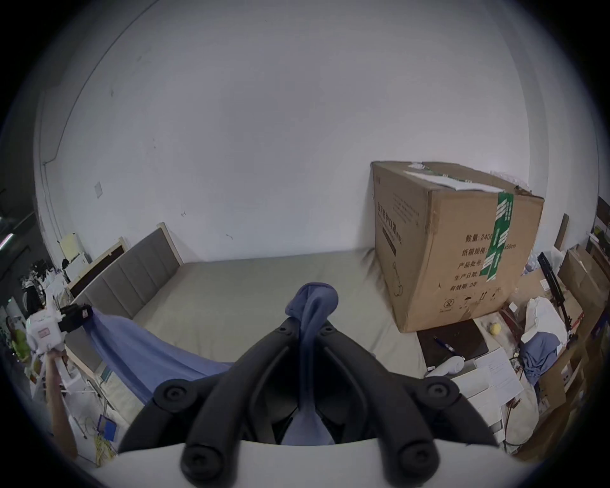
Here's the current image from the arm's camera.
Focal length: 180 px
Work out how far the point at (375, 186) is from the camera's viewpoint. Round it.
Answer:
85 centimeters
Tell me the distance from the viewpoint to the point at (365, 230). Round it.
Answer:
101 centimeters
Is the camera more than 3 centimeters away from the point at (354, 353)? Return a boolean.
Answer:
True
